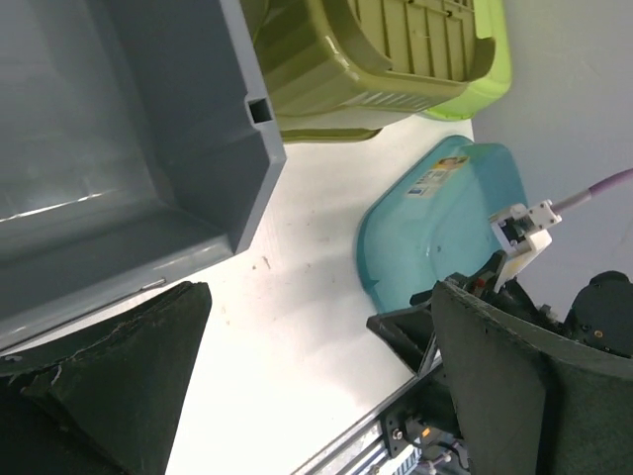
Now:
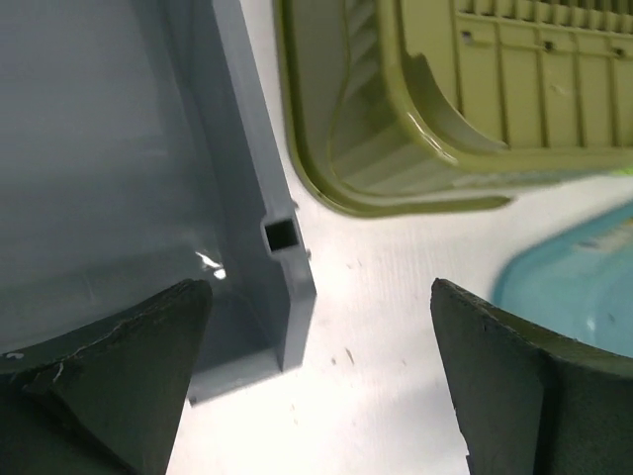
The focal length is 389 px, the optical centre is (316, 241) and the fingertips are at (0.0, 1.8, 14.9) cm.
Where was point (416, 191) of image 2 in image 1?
[318, 111]
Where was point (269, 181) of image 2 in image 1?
[247, 66]
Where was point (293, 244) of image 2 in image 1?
[267, 120]
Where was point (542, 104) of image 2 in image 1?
[408, 42]
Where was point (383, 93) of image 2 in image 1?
[304, 19]
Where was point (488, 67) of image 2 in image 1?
[375, 8]
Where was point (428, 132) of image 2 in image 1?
[340, 51]
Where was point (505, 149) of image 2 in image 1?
[391, 71]
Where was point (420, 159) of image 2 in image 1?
[332, 76]
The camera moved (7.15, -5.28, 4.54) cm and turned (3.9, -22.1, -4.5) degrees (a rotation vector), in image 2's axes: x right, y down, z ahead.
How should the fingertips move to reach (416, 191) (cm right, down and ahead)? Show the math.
In image 1: (318, 111)
Lens distortion: small
With the camera's turn undone = (318, 111) rotated by (-3.9, 22.1, 4.5) degrees = (485, 137)
Disparity in x = 485 − 416 = 69 px
Pixels from centre = 485 − 316 = 169 px
Depth = (focal length × move right − pixels from centre × move ahead) / disparity = (389 × 7.15 − 169 × 4.54) / 69 = (2781.35 − 767.26) / 69 = 2014.09 / 69 = 29.2 cm
Right of the camera = (x − centre x) × depth / focal length = (416 − 316) × 29.2 / 389 = 7.5 cm
Down from the camera = (y − centre y) × depth / focal length = (191 − 241) × 29.2 / 389 = -3.8 cm
Offset = (right, down, depth) − fingertips = (7.5, -3.8, 29.2) − (0.0, 1.8, 14.9) = (7.5, -5.6, 14.3) cm
Between the fingers? no
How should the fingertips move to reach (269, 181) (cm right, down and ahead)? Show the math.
In image 1: (247, 66)
Lens distortion: small
With the camera's turn undone = (247, 66) rotated by (-3.9, 22.1, 4.5) degrees = (412, 96)
Disparity in x = 412 − 269 = 143 px
Pixels from centre = 412 − 316 = 96 px
Depth = (focal length × move right − pixels from centre × move ahead) / disparity = (389 × 7.15 − 96 × 4.54) / 143 = (2781.35 − 435.84) / 143 = 2345.51 / 143 = 16.4 cm
Right of the camera = (x − centre x) × depth / focal length = (269 − 316) × 16.4 / 389 = -2.0 cm
Down from the camera = (y − centre y) × depth / focal length = (181 − 241) × 16.4 / 389 = -2.5 cm
Offset = (right, down, depth) − fingertips = (-2.0, -2.5, 16.4) − (0.0, 1.8, 14.9) = (-2.0, -4.3, 1.5) cm
Between the fingers? no
